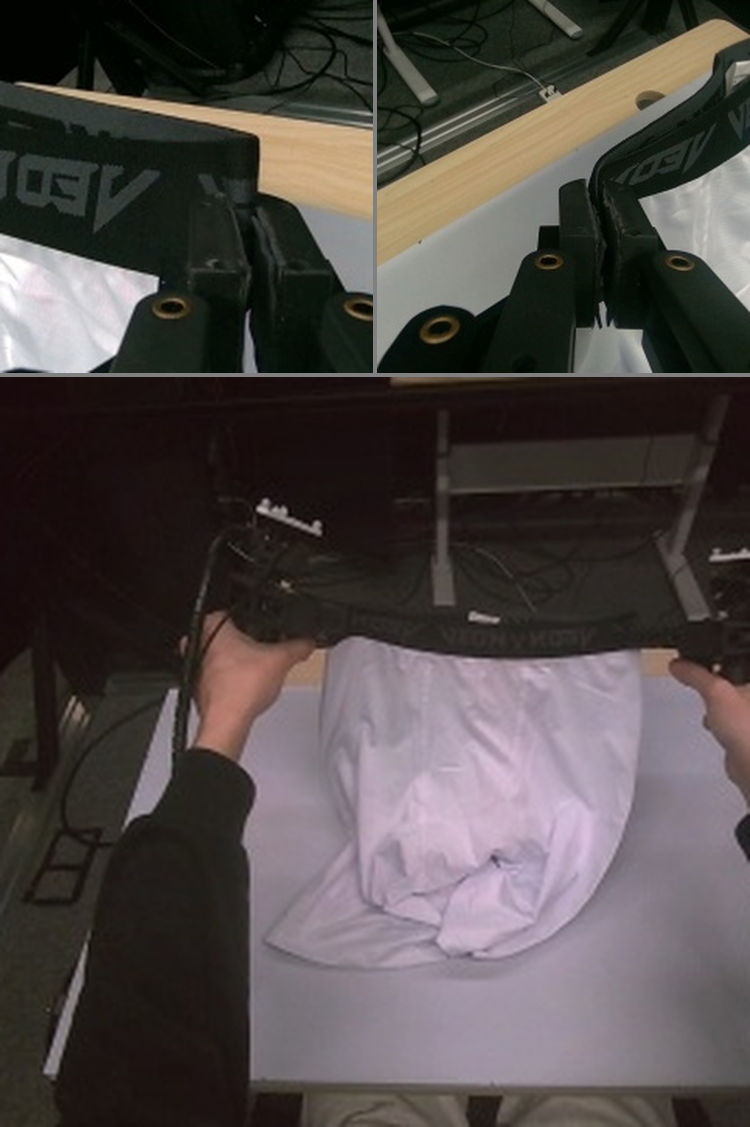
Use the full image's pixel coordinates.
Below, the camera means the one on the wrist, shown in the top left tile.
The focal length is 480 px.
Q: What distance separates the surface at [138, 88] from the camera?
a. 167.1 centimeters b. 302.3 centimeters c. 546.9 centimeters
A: a
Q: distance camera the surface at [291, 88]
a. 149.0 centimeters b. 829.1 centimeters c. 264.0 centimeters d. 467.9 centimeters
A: a
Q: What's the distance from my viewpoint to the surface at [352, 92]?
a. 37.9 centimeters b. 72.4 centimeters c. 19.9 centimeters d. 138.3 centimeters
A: d
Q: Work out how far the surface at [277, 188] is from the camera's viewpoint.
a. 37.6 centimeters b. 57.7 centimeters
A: a
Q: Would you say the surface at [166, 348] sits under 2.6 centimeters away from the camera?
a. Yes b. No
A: b
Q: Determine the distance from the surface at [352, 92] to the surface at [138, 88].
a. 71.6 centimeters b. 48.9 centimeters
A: a
